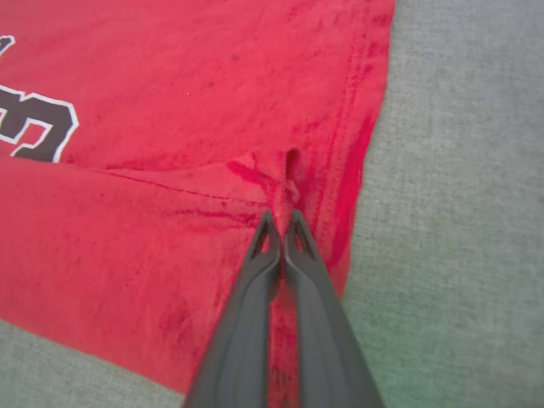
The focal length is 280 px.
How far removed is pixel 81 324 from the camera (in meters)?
0.12

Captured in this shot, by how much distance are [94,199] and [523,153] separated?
7.32 inches

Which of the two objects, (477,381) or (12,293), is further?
(12,293)

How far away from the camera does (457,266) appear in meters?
0.10

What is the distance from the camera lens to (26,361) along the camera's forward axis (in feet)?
0.38

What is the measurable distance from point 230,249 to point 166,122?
2.83 inches

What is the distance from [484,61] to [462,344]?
0.416ft

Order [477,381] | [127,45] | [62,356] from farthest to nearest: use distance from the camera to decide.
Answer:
[127,45], [62,356], [477,381]

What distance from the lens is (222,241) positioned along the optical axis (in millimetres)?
113

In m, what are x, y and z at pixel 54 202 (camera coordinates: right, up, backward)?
(-0.101, 0.001, -0.128)

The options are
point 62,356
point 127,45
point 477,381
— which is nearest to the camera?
point 477,381

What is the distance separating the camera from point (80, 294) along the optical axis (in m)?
0.12

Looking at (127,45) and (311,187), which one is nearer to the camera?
(311,187)

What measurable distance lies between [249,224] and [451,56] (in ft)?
0.41

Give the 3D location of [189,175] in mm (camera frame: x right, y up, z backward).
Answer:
(-36, 13, -123)

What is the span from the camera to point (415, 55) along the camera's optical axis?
5.14 inches

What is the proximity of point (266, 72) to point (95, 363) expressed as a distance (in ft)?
0.49

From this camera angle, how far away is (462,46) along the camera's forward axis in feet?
0.43

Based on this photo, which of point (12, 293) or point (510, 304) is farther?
point (12, 293)

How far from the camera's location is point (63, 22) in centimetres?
16.9

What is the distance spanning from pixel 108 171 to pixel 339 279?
0.11 meters

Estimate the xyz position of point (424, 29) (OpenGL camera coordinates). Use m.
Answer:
(0.078, 0.089, -0.136)

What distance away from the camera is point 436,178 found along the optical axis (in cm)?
10.9
